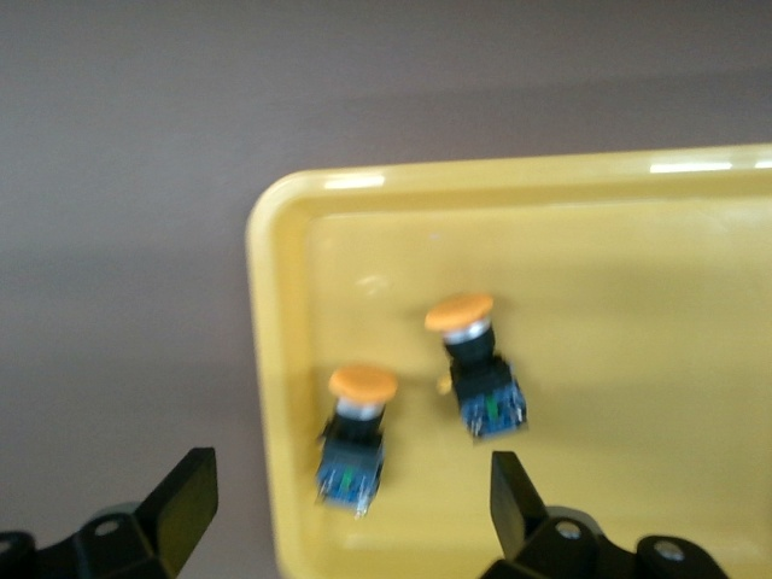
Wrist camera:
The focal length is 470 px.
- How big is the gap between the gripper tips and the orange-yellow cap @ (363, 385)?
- 10.8 cm
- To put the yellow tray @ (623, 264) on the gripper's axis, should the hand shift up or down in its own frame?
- up
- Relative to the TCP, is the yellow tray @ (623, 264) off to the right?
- yep
